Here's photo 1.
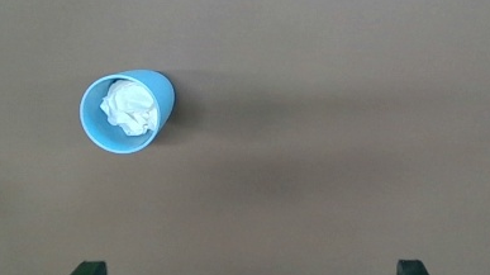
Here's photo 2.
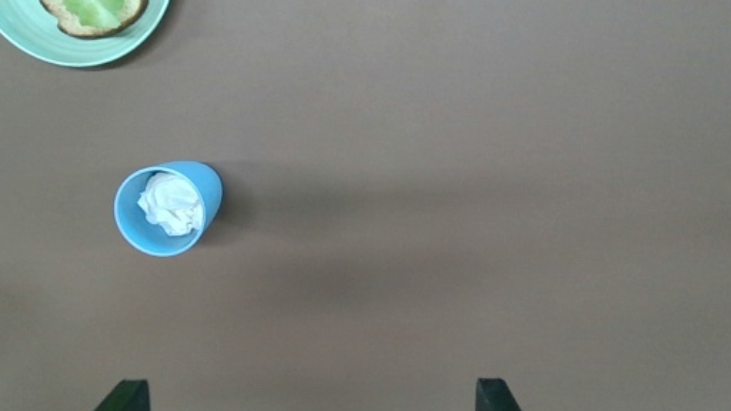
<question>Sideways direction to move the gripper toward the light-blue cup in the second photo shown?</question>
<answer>left</answer>
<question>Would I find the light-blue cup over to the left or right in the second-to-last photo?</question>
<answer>left</answer>
